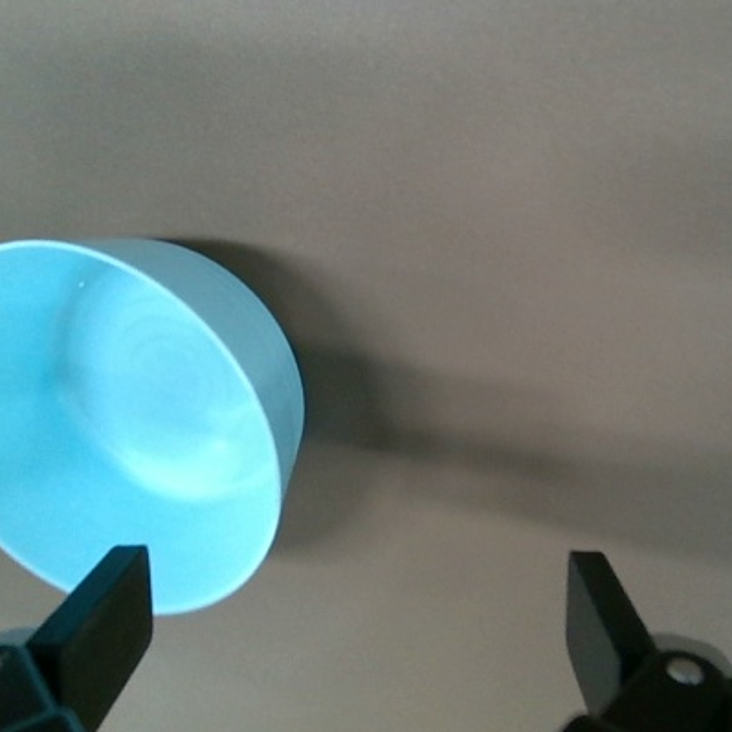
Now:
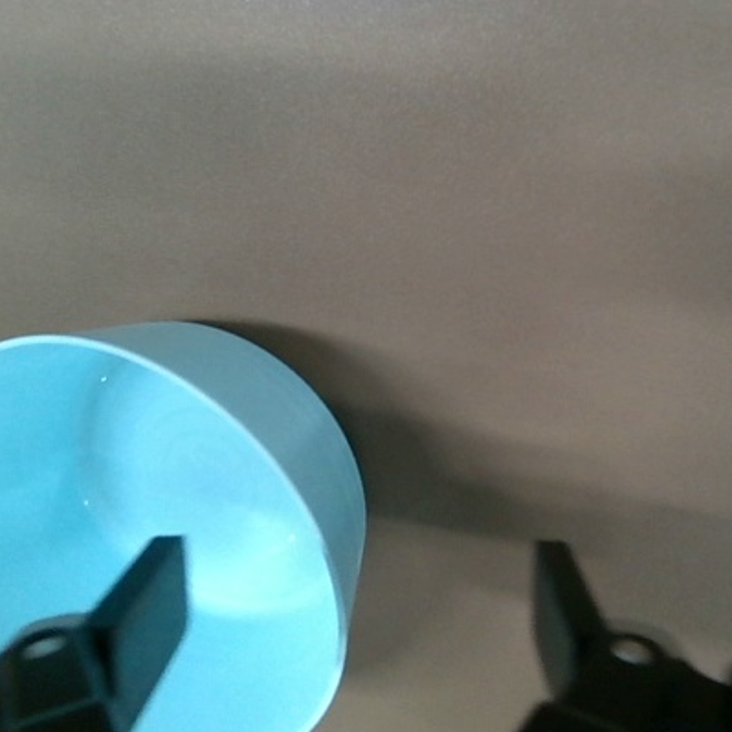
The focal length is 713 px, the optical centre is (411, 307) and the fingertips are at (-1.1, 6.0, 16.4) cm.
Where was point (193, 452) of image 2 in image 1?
[159, 355]
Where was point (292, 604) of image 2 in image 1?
[236, 489]
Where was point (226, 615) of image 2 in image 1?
[181, 501]
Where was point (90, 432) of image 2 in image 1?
[66, 335]
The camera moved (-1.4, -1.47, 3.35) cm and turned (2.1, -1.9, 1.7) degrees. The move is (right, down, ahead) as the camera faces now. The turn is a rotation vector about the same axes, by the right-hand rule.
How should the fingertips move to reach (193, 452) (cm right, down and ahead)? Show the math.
Match in image 1: (159, 355)
Lens distortion: small
Corrected for the turn = (159, 355) rotated by (-2.1, 1.9, -1.7) degrees = (186, 388)
Disparity in y = 388 − 452 = -64 px
Pixels from centre = 388 − 307 = 81 px
Depth = (focal length × move down − pixels from centre × move ahead) / disparity = (713 × (-1.47) − 81 × 3.35) / (-64) = (-1048.11 − 271.35) / (-64) = -1319.46 / (-64) = 20.6 cm
Right of the camera = (x − centre x) × depth / focal length = (193 − 411) × 20.6 / 713 = -6.3 cm
Down from the camera = (y − centre y) × depth / focal length = (452 − 307) × 20.6 / 713 = 4.2 cm
From the fingertips = (right, down, depth) − fingertips = (-6.3, 4.2, 20.6) − (-1.1, 6.0, 16.4) = (-5.2, -1.8, 4.2) cm
If I closed now, would that point be between the fingertips? no
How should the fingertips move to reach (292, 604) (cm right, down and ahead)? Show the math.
Match in image 1: (236, 489)
Lens distortion: small
Corrected for the turn = (236, 489) rotated by (-2.1, 1.9, -1.7) degrees = (265, 520)
Disparity in y = 520 − 604 = -84 px
Pixels from centre = 520 − 307 = 213 px
Depth = (focal length × move down − pixels from centre × move ahead) / disparity = (713 × (-1.47) − 213 × 3.35) / (-84) = (-1048.11 − 713.55) / (-84) = -1761.66 / (-84) = 21.0 cm
Right of the camera = (x − centre x) × depth / focal length = (292 − 411) × 21.0 / 713 = -3.5 cm
Down from the camera = (y − centre y) × depth / focal length = (604 − 307) × 21.0 / 713 = 8.7 cm
From the fingertips = (right, down, depth) − fingertips = (-3.5, 8.7, 21.0) − (-1.1, 6.0, 16.4) = (-2.4, 2.7, 4.6) cm
If I closed now, would that point be between the fingertips? no
